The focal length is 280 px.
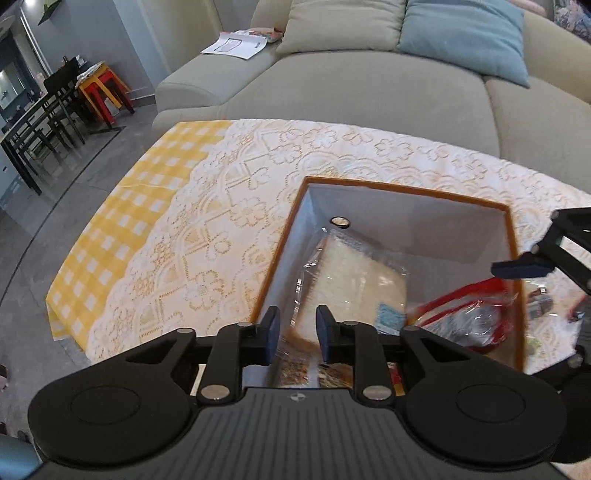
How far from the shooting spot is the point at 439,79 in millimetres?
554

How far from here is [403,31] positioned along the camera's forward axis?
24.43 inches

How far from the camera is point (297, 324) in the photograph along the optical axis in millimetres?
219

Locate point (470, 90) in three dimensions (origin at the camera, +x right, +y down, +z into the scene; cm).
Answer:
(44.6, -40.4, 52.2)

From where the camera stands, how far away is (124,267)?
404 millimetres

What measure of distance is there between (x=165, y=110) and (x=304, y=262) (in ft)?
2.732

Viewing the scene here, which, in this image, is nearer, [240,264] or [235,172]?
[240,264]

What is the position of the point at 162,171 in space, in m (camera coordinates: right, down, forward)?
(-0.292, -0.164, 0.534)

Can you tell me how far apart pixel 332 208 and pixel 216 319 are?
0.193m

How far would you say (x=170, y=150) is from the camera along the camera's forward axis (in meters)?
0.576

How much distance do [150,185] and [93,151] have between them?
77.96 inches

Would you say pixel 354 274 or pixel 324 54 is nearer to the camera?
pixel 354 274

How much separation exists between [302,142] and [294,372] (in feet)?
1.300

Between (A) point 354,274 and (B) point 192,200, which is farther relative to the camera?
(B) point 192,200

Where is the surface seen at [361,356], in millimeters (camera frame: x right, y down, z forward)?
(20, 33, 78)

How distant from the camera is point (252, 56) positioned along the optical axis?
0.776m

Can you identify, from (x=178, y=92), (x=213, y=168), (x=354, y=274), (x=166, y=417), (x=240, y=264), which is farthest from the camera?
(x=178, y=92)

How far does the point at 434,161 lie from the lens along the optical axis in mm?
404

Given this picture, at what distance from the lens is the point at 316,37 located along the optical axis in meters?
0.718

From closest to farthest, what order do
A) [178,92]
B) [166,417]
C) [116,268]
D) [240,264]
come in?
1. [166,417]
2. [240,264]
3. [116,268]
4. [178,92]

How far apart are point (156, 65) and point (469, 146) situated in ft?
7.657

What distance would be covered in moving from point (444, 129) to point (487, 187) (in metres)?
0.175

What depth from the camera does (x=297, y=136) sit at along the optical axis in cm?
49.8
